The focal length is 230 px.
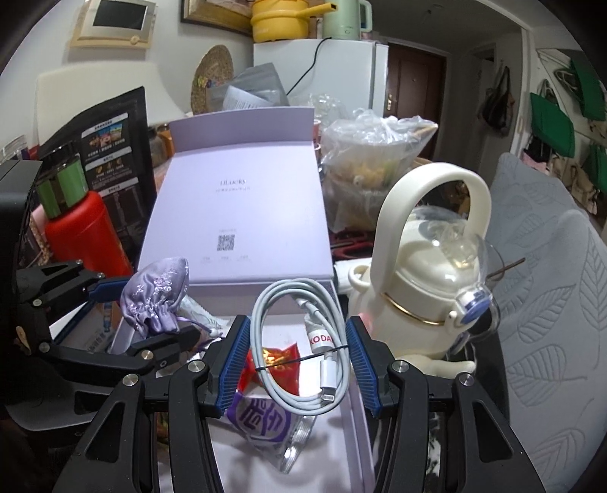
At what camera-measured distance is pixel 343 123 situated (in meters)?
0.299

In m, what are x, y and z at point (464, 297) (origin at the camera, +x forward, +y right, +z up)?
(0.104, 0.091, -0.022)

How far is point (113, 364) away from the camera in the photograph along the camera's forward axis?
79mm

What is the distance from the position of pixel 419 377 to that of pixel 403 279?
0.064 meters

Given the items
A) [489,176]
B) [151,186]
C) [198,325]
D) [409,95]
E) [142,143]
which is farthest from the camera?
[409,95]

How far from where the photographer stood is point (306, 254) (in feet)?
0.797

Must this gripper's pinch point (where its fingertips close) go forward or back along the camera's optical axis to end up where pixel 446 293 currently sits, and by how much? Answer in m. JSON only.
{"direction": "back", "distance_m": 0.020}

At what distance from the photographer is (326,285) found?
0.235m

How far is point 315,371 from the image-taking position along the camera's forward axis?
213 mm

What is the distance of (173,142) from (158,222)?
14.6 cm

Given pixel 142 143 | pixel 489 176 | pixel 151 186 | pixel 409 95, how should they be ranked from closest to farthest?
pixel 142 143
pixel 151 186
pixel 489 176
pixel 409 95

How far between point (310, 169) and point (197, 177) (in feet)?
0.510

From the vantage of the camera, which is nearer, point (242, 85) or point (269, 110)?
point (269, 110)

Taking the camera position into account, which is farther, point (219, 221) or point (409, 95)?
point (409, 95)

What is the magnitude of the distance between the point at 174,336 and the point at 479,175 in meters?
2.566

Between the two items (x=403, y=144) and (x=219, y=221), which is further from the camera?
(x=403, y=144)

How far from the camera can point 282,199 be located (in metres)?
0.271

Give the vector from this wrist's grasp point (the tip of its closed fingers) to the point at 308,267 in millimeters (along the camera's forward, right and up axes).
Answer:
(108, 9, 27)

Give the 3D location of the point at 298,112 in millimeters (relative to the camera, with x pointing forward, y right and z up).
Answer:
(290, -1, 212)

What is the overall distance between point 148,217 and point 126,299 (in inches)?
9.49

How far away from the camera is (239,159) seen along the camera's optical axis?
0.983ft

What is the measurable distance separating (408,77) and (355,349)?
12.650 ft

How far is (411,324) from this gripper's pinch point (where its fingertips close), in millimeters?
68

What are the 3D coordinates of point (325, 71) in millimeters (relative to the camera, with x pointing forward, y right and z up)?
(634, 95, 672)

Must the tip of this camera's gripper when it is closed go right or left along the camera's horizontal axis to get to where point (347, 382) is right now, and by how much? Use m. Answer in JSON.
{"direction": "right", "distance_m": 0.022}

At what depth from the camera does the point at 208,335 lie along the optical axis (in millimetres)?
178

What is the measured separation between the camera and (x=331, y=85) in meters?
0.670
